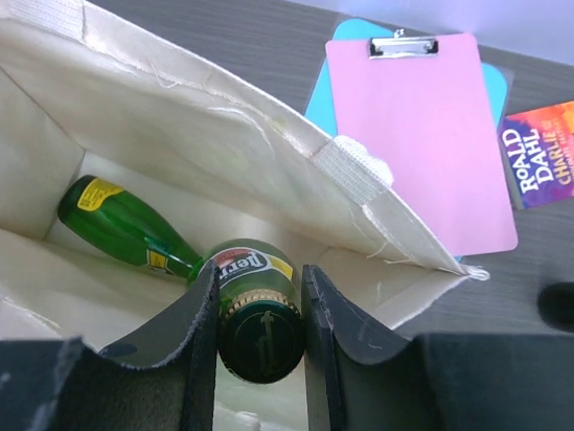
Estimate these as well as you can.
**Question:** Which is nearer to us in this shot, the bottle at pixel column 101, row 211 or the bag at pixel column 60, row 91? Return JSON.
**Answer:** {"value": "bag"}

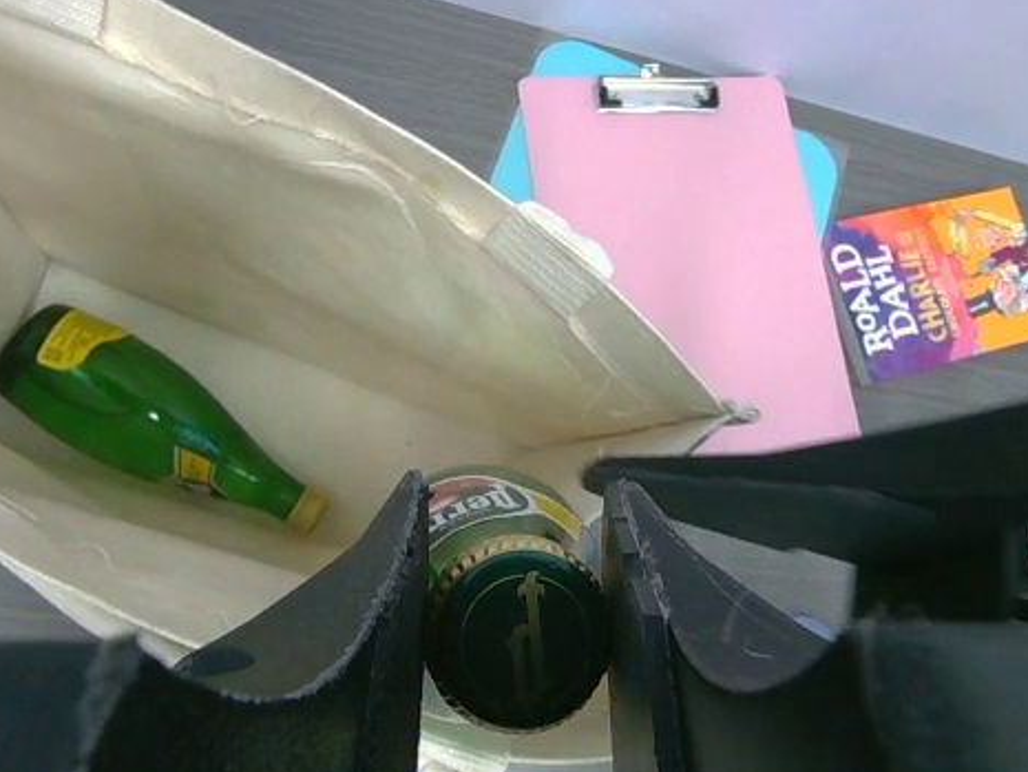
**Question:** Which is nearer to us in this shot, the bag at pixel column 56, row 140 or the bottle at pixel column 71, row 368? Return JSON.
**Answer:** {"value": "bag"}

